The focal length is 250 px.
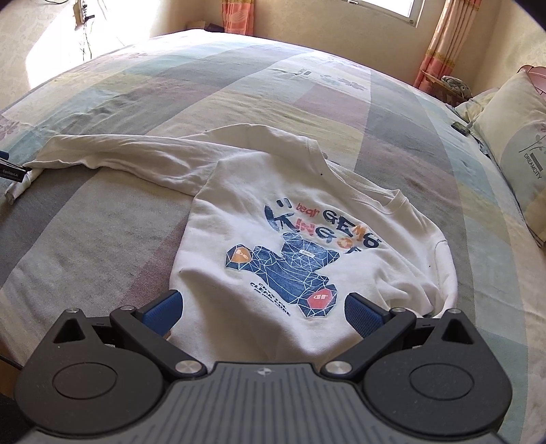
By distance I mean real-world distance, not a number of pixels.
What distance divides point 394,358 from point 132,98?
2.113ft

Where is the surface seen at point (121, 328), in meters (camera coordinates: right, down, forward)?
(-0.047, 0.031, 0.071)

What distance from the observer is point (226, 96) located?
50.0 centimetres

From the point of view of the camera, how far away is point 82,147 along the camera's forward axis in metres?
0.324

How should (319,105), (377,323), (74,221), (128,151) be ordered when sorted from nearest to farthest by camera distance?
1. (377,323)
2. (74,221)
3. (128,151)
4. (319,105)

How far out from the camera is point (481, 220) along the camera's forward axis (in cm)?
37.7

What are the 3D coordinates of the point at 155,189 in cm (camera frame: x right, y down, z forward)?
(-14.3, -5.9, 30.8)

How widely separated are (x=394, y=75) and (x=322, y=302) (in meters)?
2.410

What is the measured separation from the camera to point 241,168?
32.6cm

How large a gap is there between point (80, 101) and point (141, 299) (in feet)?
1.967

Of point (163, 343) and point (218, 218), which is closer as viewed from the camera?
point (163, 343)

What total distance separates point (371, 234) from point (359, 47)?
229.4 cm

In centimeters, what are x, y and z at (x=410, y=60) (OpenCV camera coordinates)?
(127.5, -152.6, 155.7)

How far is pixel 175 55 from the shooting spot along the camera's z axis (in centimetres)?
72.2

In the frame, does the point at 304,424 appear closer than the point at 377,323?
Yes

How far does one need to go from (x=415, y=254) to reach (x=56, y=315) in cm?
42.6

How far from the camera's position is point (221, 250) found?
0.707 feet

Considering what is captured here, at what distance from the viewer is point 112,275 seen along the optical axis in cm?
22.9

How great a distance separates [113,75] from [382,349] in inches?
35.39

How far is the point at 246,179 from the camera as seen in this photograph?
0.321 metres

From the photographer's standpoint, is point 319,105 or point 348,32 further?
point 348,32

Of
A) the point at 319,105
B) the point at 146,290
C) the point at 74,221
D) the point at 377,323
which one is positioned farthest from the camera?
the point at 319,105

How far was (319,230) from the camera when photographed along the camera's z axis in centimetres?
29.6
